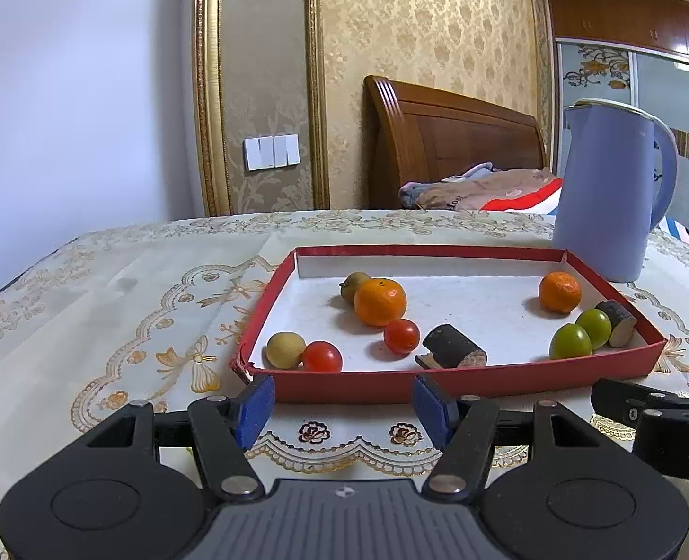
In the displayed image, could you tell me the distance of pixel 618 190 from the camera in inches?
13.50

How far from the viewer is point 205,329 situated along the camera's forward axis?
30.4cm

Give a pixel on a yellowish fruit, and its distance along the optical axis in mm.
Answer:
(285, 350), 240 mm

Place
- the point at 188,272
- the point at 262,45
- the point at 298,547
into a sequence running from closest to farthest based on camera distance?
the point at 298,547, the point at 188,272, the point at 262,45

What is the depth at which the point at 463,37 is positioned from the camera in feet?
4.931

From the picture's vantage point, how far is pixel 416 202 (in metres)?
1.162

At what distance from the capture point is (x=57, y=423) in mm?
182

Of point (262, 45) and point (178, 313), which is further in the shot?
point (262, 45)

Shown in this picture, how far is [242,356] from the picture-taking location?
0.216 metres

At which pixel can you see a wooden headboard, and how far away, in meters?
(452, 142), 1.464 meters

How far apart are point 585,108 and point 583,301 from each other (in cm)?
25.7

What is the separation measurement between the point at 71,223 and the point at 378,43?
1226 millimetres

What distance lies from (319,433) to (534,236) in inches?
19.33

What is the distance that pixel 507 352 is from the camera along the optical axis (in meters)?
0.257

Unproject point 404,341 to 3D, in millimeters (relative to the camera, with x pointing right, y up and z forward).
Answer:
(44, -44, 254)

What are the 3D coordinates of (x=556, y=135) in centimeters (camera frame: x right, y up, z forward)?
(209.8, 146.1, 284.6)

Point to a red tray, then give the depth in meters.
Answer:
[513, 380], 0.203 meters

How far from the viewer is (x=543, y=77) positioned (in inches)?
90.10

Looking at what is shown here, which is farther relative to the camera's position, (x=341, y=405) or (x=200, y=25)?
(x=200, y=25)

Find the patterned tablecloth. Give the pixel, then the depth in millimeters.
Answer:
(111,312), 330 millimeters

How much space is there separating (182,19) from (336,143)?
67.1cm
